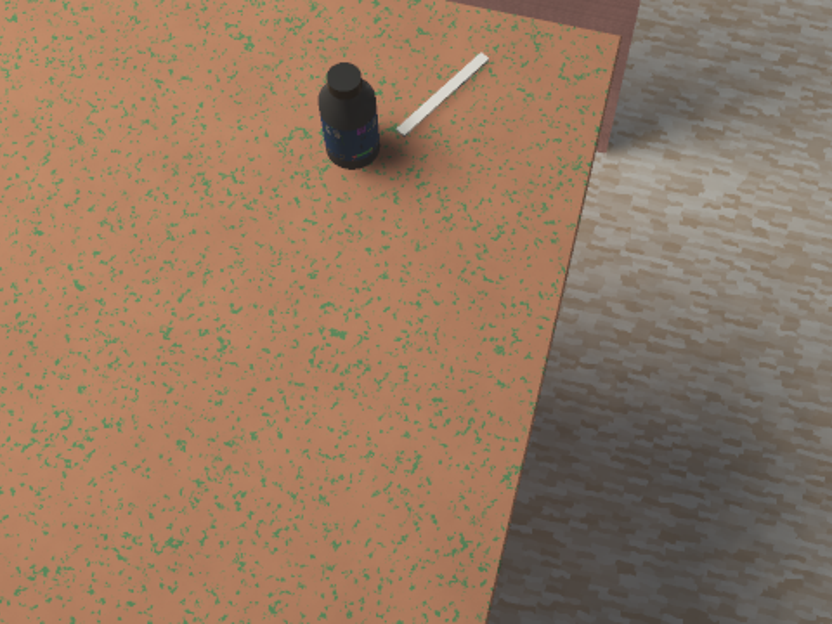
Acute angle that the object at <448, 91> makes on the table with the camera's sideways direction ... 47 degrees
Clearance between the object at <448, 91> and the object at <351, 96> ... 2 centimetres
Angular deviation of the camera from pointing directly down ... 24 degrees
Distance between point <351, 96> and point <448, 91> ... 15 centimetres
